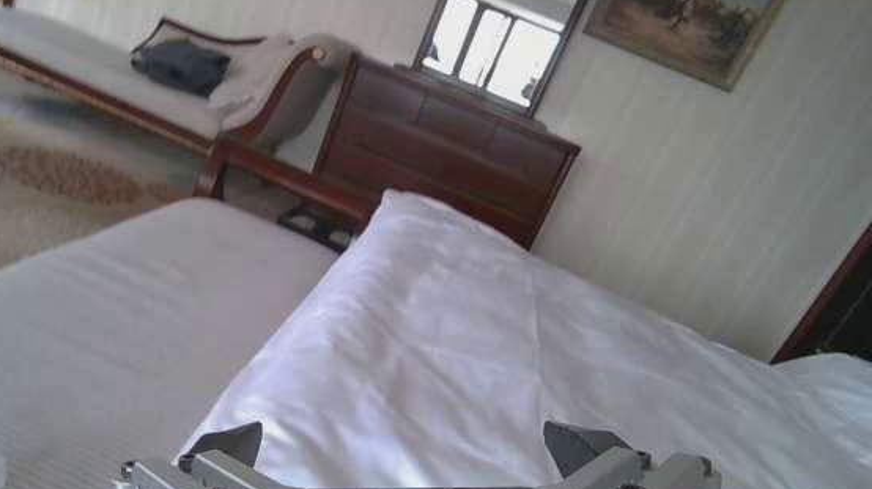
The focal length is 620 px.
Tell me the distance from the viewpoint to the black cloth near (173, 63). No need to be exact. 295 cm
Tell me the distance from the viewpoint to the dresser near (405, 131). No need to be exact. 297 cm
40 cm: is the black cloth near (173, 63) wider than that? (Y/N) N
